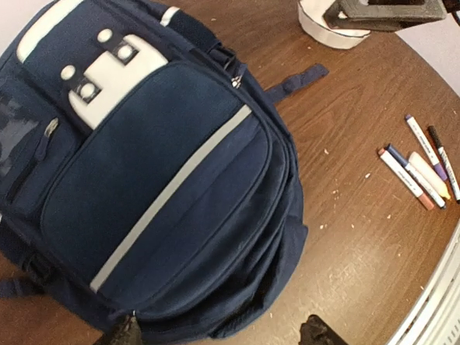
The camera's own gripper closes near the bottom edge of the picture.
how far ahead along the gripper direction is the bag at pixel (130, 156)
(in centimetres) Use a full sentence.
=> Along the tool axis, the bag at pixel (130, 156) sits beyond the tool tip by 17.2 centimetres.
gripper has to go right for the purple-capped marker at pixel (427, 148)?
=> Yes.
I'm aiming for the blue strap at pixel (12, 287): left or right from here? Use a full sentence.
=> The blue strap at pixel (12, 287) lies to the gripper's left.
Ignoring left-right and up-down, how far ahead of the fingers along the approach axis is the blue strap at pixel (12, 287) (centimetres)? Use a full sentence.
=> The along-axis distance from the fingertips to the blue strap at pixel (12, 287) works out to 12.3 centimetres.
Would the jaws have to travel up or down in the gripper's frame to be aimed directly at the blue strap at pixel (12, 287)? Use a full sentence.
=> In gripper coordinates, the vertical direction toward the blue strap at pixel (12, 287) is down.
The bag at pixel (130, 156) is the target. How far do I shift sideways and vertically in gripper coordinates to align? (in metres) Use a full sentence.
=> To line the gripper up with the bag at pixel (130, 156) in its own frame, it should move 0.087 metres left and 0.021 metres up.
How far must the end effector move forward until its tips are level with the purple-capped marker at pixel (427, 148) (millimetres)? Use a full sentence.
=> The forward offset of the purple-capped marker at pixel (427, 148) from the gripper's fingertips along the gripper's pointing direction is 269 millimetres.
